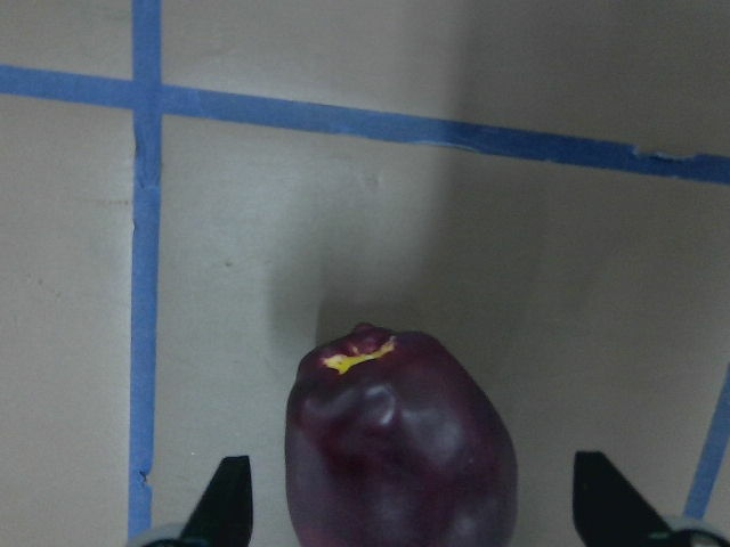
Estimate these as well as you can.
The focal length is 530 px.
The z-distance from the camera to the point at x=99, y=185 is 0.195 metres.
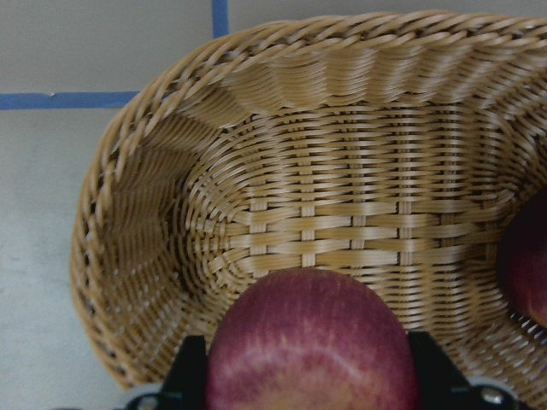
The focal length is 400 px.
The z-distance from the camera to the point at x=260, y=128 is 0.250 metres.
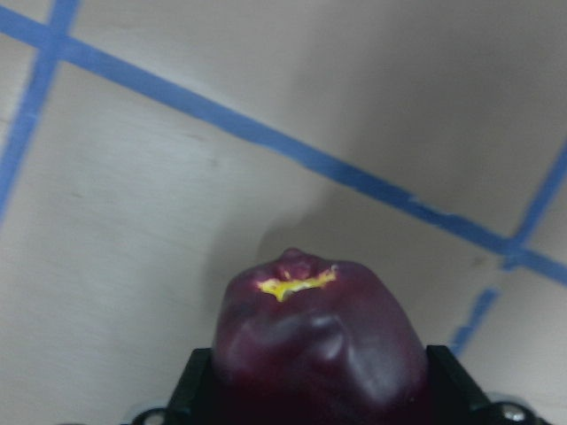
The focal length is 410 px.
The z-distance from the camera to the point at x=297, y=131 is 0.190 metres.
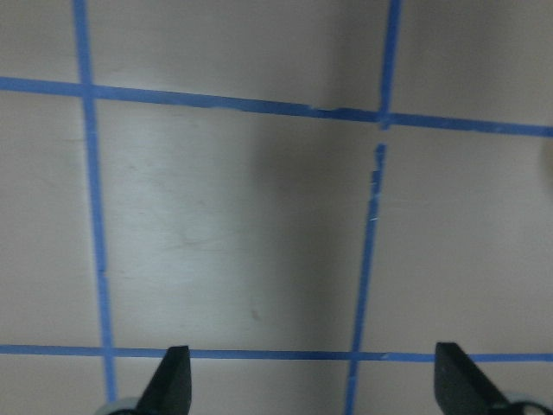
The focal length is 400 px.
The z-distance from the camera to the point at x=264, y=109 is 0.330 metres.
